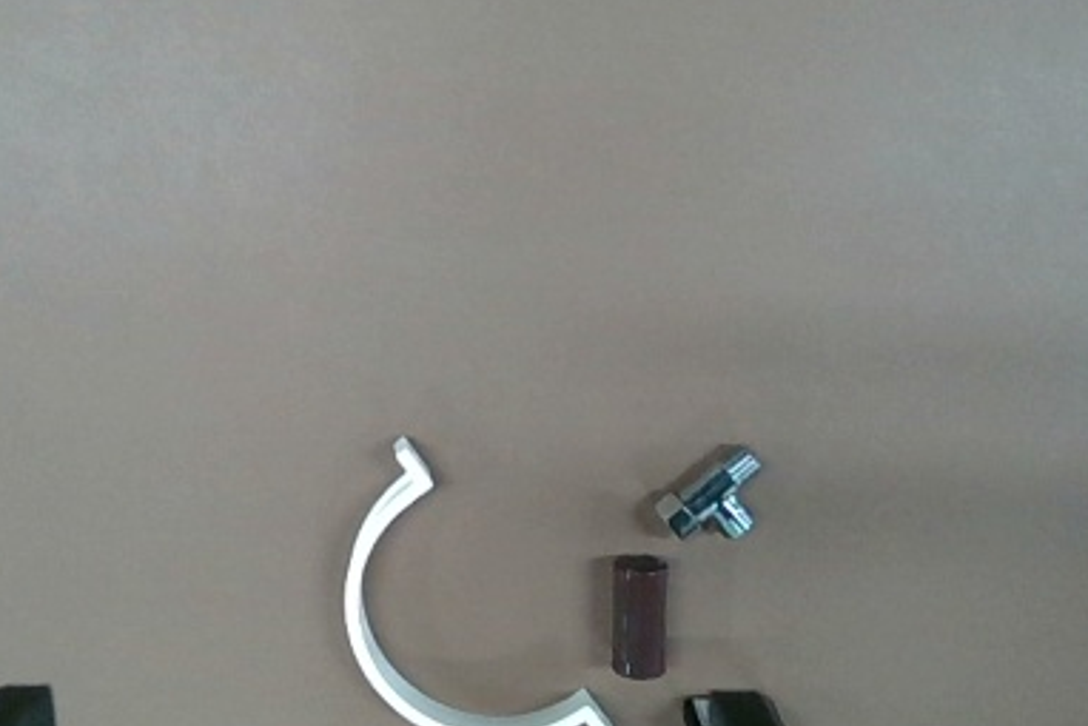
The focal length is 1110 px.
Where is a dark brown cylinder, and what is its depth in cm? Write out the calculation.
Position in the image: (642, 579)
Edges: (640, 556), (640, 679)
Size in the image = 679 - 556 = 123 px
True size ≈ 6.5 cm
Distance from the camera = focal length * true size / size in the image = 1110 * 6.5 / 123 = 58.7 cm
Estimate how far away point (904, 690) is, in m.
0.62
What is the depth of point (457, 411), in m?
0.60
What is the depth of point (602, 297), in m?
0.59
